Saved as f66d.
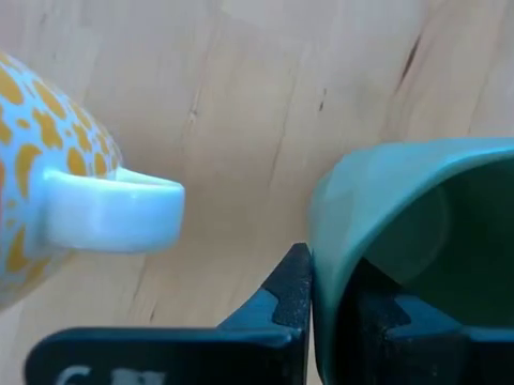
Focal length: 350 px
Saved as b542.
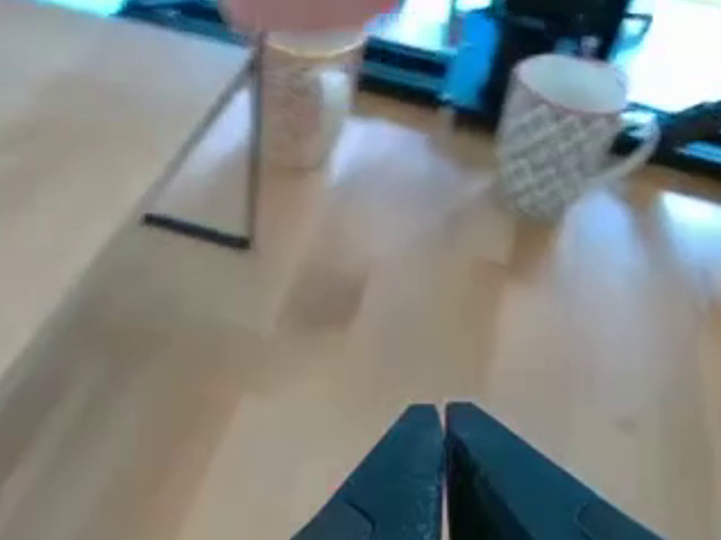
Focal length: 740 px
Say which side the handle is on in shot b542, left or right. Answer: right
